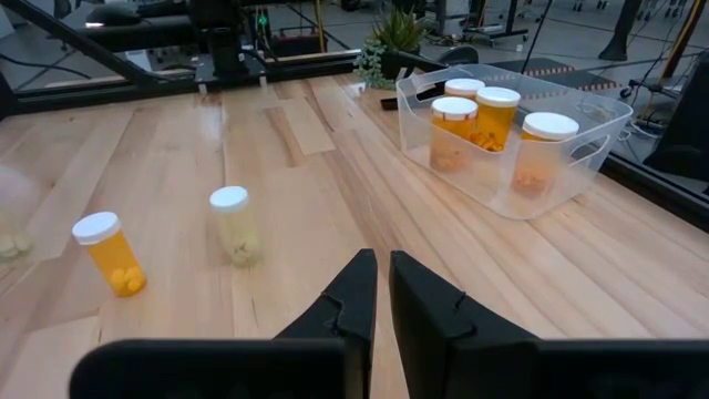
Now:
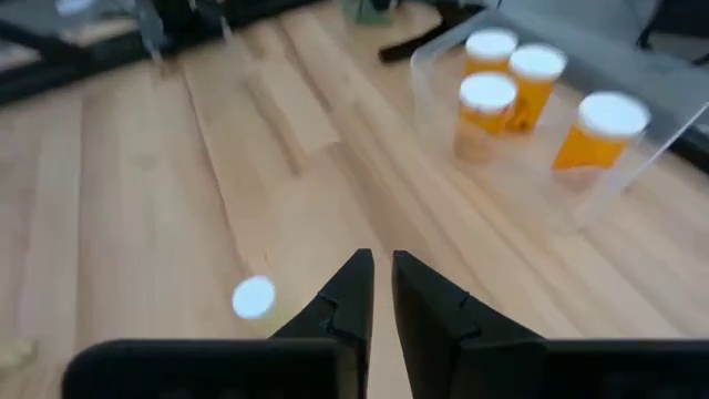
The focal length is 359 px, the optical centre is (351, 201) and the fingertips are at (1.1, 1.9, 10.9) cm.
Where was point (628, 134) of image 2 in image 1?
[564, 133]
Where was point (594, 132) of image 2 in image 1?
[535, 132]
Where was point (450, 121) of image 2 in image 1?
[427, 138]
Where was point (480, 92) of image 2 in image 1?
[448, 105]
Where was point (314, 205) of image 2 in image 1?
[300, 186]
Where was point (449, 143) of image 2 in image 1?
[426, 158]
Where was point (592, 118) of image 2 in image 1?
[535, 123]
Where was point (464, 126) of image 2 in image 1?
[434, 131]
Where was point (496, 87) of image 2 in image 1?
[462, 102]
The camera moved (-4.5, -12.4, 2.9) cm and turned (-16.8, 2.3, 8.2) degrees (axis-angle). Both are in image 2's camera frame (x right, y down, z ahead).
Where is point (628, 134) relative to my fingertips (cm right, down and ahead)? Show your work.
Match in image 1: (564, 133)
Lens distortion: small
Without the rotation = (564, 133) rotated by (16.8, -2.3, -8.2) degrees = (548, -16)
Parallax in y = -16 - 134 = -150 px
Pixels from centre = -16 - 201 = -217 px
Depth = (focal length * move down - pixels from centre * move ahead) / parallax = (359 * (-12.4) - (-217) * 2.9) / (-150) = (-4451.6 - (-629.3)) / (-150) = -3822.3 / (-150) = 25.5 cm
Right of the camera: about 19.9 cm
Down from the camera: about -4.8 cm
From the fingertips = (right, down, depth) - fingertips = (19.9, -4.8, 25.5) - (1.1, 1.9, 10.9) = (18.8, -6.7, 14.6) cm
Between the fingers? no
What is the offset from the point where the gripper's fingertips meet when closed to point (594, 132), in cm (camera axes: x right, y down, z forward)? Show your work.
Match in image 1: (535, 132)
Lens distortion: small
Without the rotation = (535, 132) rotated by (16.8, -2.3, -8.2) degrees = (517, -13)
Parallax in y = -13 - 132 = -145 px
Pixels from centre = -13 - 201 = -214 px
Depth = (focal length * move down - pixels from centre * move ahead) / parallax = (359 * (-12.4) - (-214) * 2.9) / (-145) = (-4451.6 - (-620.6)) / (-145) = -3831 / (-145) = 26.4 cm
Right of the camera: about 18.1 cm
Down from the camera: about -5.1 cm
From the fingertips = (right, down, depth) - fingertips = (18.1, -5.1, 26.4) - (1.1, 1.9, 10.9) = (17.0, -7.0, 15.5) cm
Between the fingers? no
